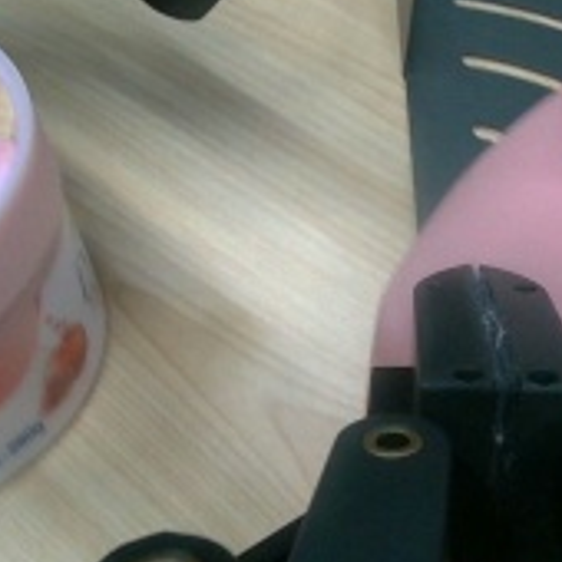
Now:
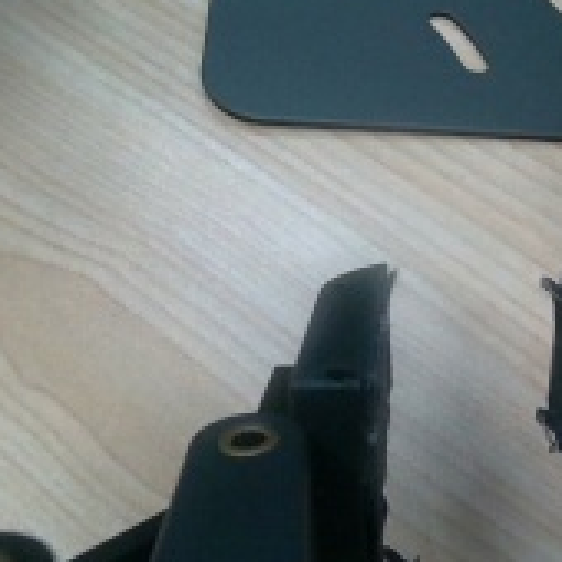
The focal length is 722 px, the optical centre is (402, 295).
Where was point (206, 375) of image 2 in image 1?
hidden
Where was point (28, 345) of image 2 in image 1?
hidden
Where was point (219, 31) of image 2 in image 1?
[426, 209]
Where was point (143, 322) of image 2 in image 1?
hidden
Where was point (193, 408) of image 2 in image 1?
hidden
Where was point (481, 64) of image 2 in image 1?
out of view
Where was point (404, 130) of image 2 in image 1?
out of view
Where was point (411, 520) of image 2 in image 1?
out of view
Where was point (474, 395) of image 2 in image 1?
out of view
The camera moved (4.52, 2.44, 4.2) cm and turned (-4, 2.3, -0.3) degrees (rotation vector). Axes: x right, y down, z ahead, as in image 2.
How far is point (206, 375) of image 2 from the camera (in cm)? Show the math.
Same point in image 1: hidden, so can't triangulate
Estimated depth ≈ 13.6 cm
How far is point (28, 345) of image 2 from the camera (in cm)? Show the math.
Same point in image 1: hidden, so can't triangulate
Estimated depth ≈ 13.4 cm
